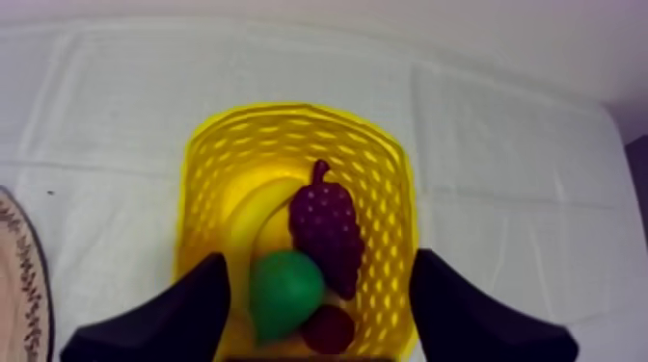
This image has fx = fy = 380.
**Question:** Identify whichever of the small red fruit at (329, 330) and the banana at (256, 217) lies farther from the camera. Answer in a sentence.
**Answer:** The farther one is the banana.

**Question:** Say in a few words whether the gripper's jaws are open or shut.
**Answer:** Open

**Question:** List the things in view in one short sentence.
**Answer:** A yellow basket holds a banana, purple grapes, a green fruit and a small dark red fruit on a white-covered surface, with part of a round patterned object at the left and two dark gripper jaws in front.

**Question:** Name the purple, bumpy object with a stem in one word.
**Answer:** Grapes

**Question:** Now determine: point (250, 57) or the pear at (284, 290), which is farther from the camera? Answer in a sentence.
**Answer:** Point (250, 57) is further away.

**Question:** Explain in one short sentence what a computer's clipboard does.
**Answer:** It temporarily holds copied or cut data so it can be pasted elsewhere.

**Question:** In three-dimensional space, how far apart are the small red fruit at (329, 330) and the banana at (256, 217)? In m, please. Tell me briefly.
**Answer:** ~0.127 metres

